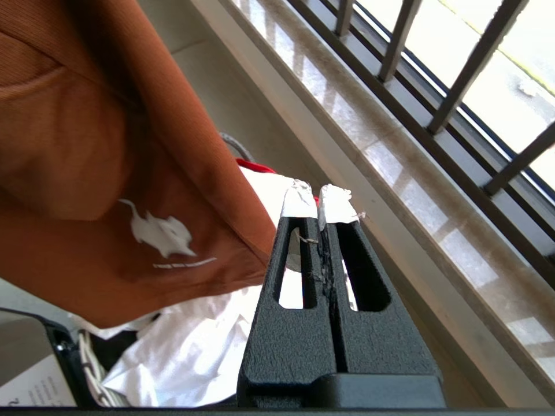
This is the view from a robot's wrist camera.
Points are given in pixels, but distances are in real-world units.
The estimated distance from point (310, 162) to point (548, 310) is 53.5 centimeters.
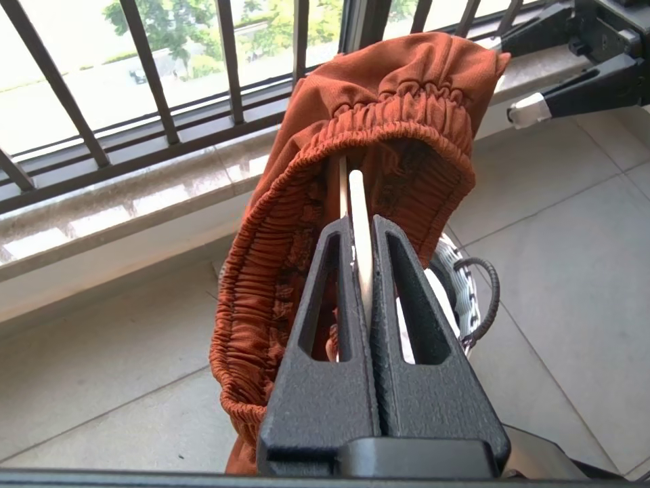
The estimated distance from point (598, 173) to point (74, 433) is 149.8 centimeters.
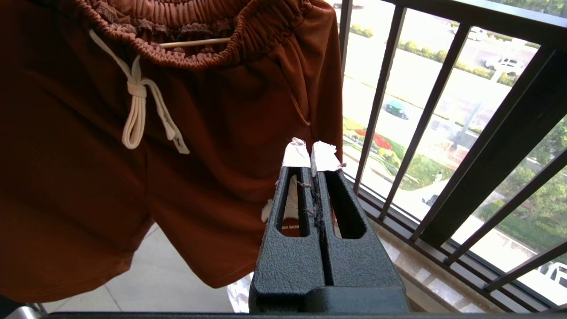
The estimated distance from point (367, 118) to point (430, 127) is 19.9 centimeters.
